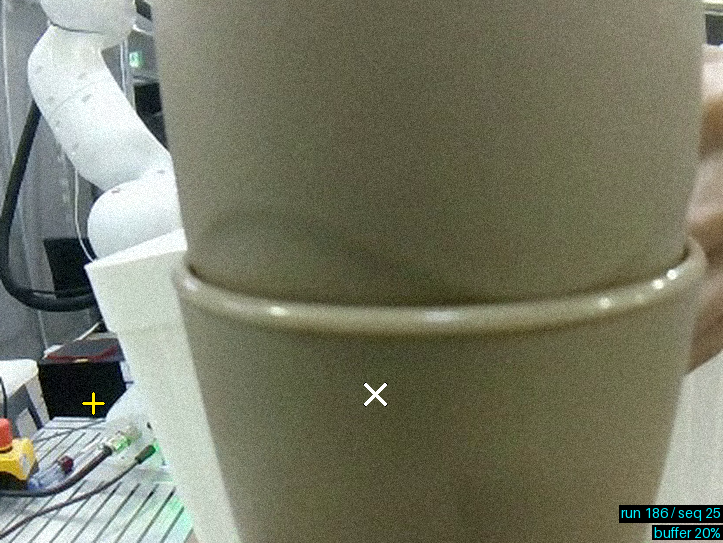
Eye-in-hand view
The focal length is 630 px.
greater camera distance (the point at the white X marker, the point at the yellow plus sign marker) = point at the yellow plus sign marker
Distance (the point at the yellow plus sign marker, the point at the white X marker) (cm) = 211.4
